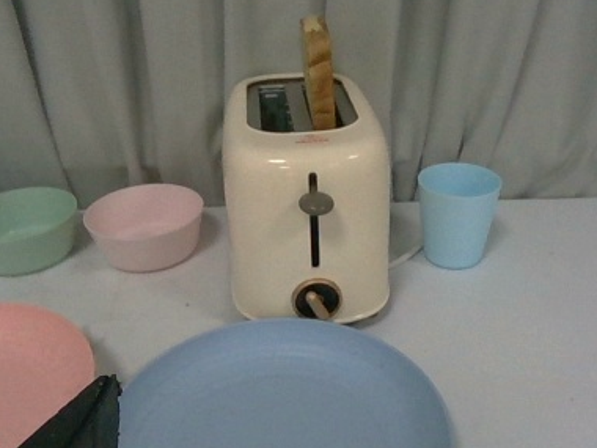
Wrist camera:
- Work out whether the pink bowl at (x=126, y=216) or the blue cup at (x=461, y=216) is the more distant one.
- the pink bowl
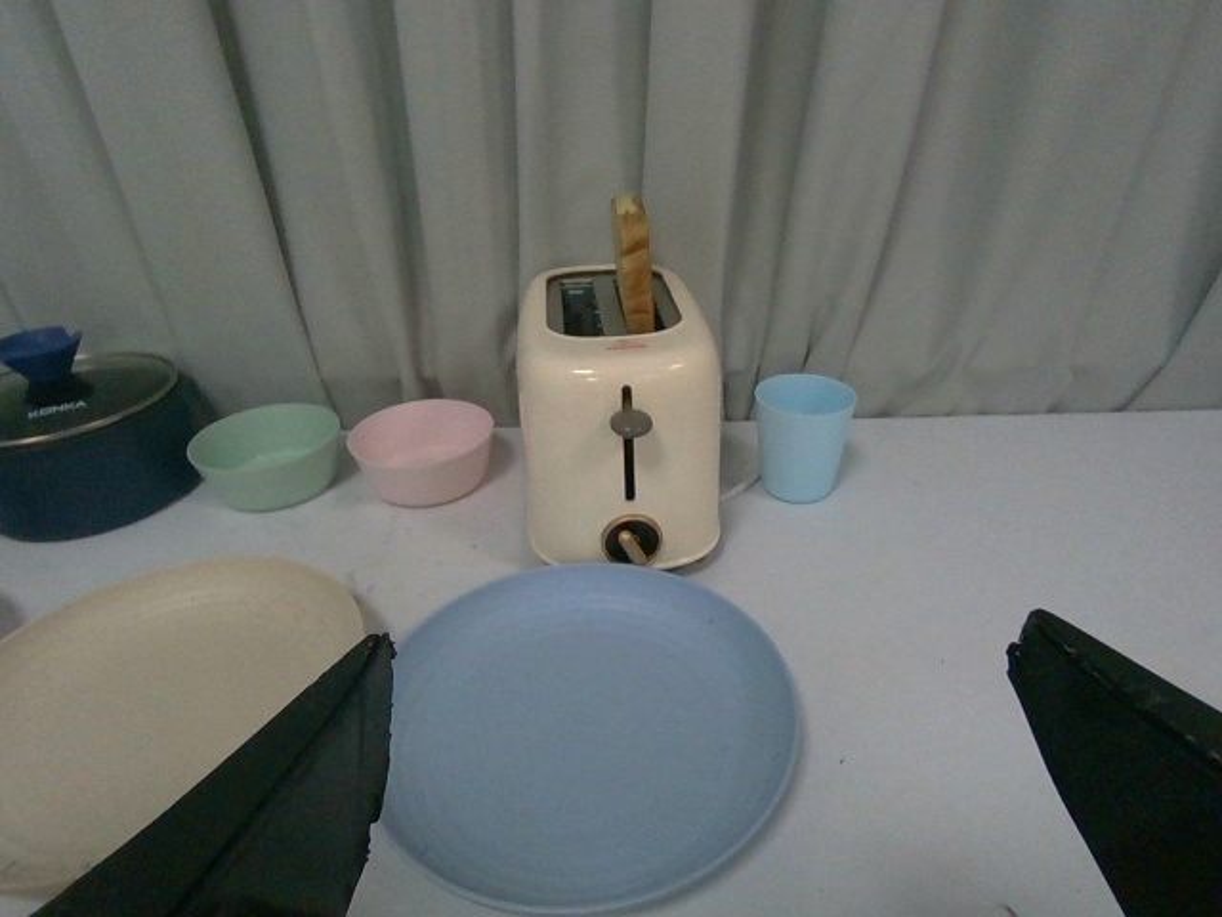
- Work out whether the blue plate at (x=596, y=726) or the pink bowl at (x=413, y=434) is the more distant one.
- the pink bowl
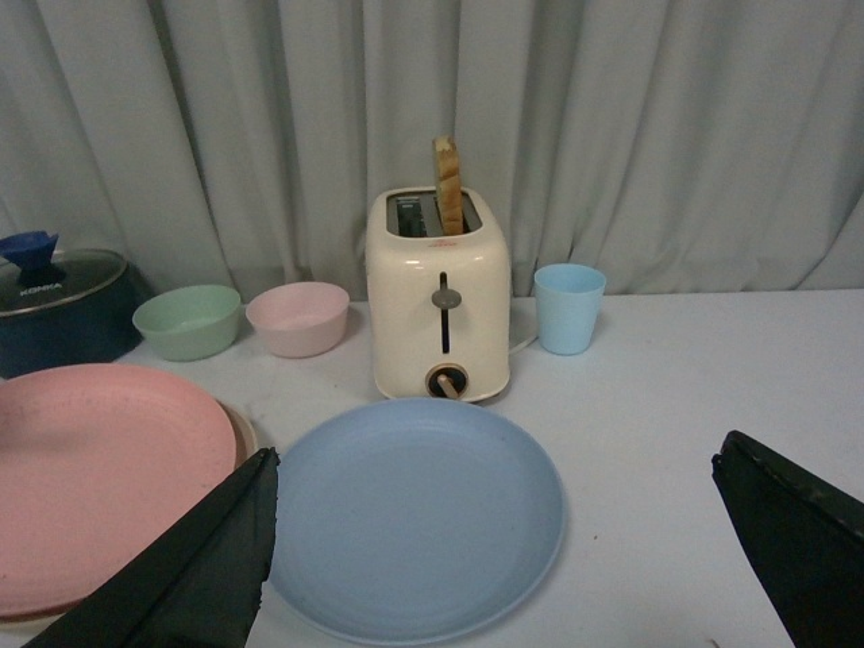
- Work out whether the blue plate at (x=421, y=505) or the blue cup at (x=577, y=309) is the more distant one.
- the blue cup
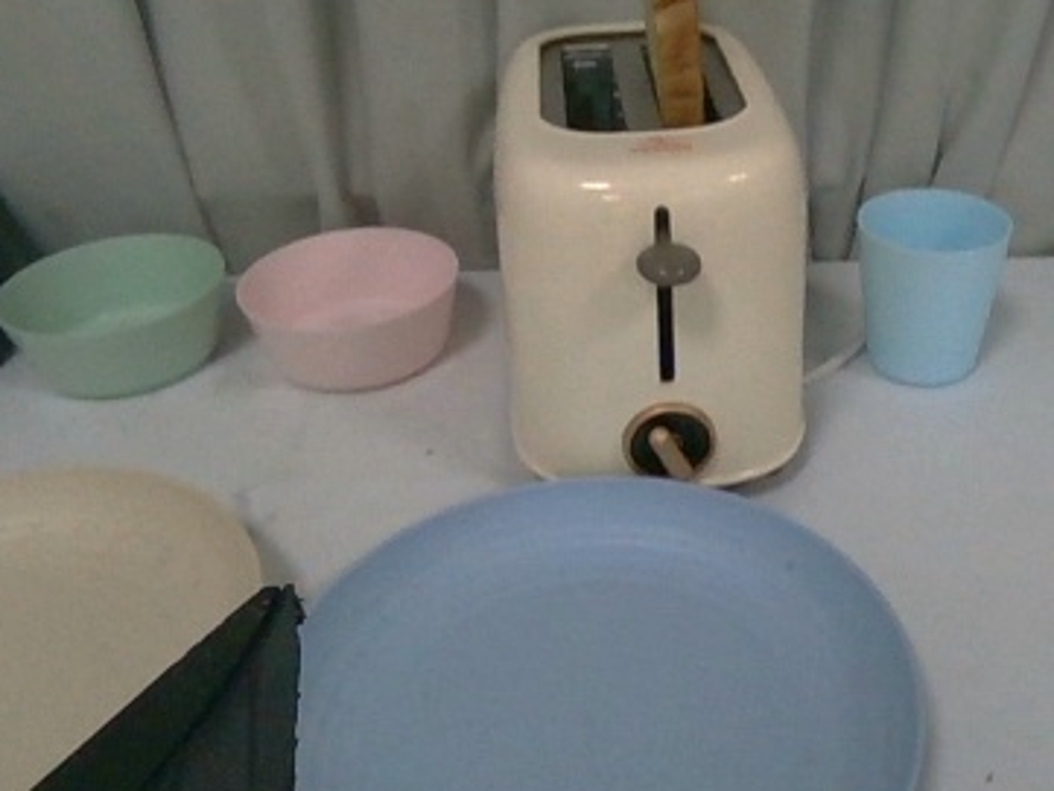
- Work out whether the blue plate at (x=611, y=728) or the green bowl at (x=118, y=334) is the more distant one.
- the green bowl
